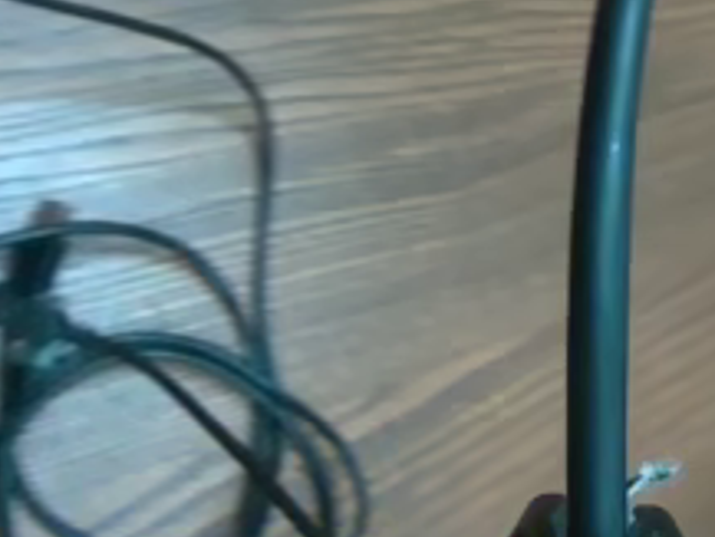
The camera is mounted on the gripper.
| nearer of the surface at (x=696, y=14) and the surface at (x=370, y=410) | The surface at (x=370, y=410). |
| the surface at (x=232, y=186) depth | 0.452 m. |
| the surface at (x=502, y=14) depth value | 0.512 m. |
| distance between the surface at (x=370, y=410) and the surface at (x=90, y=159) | 0.146 m. |
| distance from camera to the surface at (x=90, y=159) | 0.435 m. |
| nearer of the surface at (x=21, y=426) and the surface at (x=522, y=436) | The surface at (x=21, y=426). |
